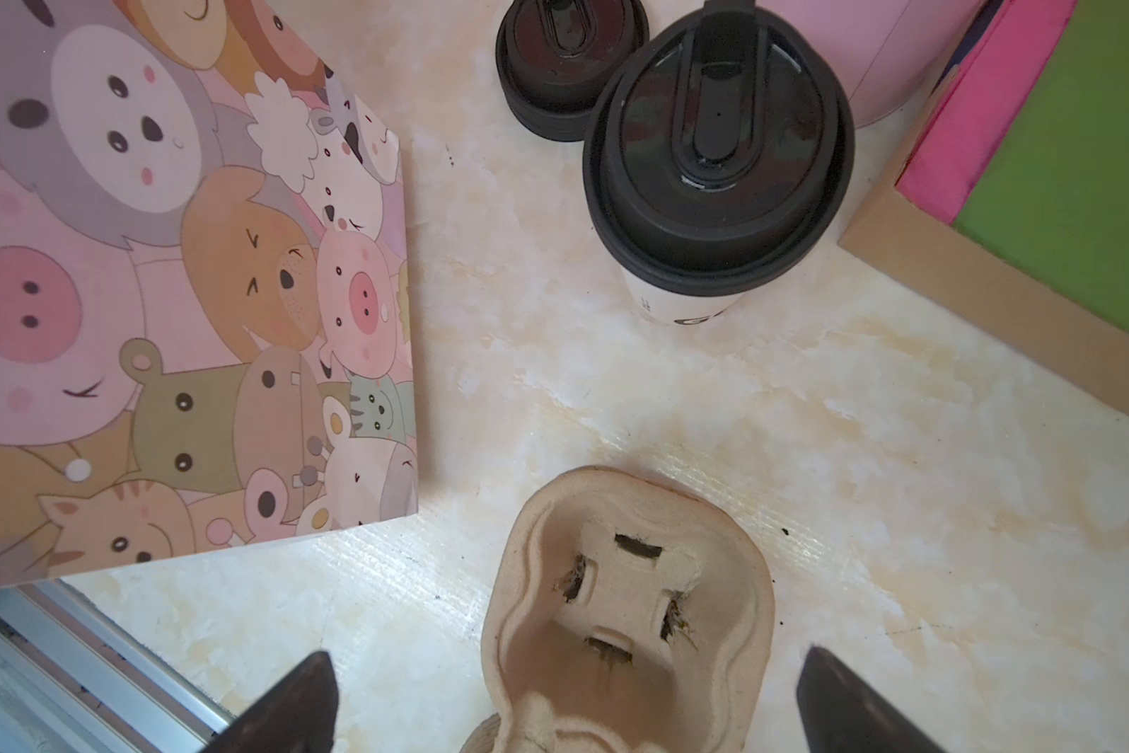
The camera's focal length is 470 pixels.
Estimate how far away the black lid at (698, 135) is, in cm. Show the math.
Physical size ~ 7.8 cm
Opposite edges: (629, 60), (796, 242)
Size in the image = sqrt((796 - 629)**2 + (242 - 60)**2) = 247 px
Distance = focal length * physical size / size in the image = 470 * 7.8 / 247 = 14.8 cm
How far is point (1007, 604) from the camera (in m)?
0.238
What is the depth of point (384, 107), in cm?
30.8
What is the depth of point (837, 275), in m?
0.262
